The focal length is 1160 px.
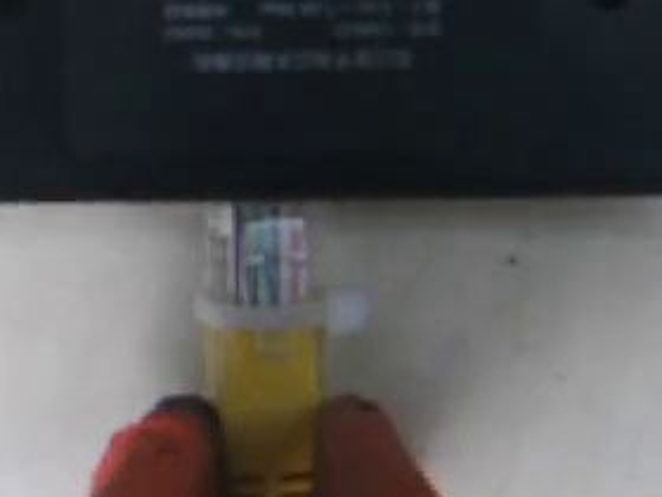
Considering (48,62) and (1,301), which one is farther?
(1,301)

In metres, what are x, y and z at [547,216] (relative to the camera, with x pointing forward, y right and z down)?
(0.130, 0.024, -0.004)

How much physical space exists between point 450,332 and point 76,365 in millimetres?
41

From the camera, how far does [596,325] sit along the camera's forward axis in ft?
0.43

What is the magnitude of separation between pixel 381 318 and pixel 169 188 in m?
0.04

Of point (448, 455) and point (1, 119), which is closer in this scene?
point (1, 119)

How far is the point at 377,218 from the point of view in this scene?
0.13 m

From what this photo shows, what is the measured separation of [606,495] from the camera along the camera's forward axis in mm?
133

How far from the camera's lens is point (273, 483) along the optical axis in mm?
116

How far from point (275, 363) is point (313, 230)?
0.01m

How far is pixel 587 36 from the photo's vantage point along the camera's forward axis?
97 mm

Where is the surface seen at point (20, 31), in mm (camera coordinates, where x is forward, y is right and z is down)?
(95, -26, -18)

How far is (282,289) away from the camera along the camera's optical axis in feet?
0.38

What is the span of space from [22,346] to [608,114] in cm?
6.8

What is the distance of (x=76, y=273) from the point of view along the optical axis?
12.7 cm

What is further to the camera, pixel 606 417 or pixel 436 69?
pixel 606 417

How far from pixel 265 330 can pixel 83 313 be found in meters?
0.03

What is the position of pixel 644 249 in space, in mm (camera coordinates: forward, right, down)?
(131, 34, 0)

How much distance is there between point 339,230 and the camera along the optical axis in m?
0.13

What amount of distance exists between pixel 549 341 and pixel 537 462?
0.01 metres

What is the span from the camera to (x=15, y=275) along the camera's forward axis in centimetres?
12.7
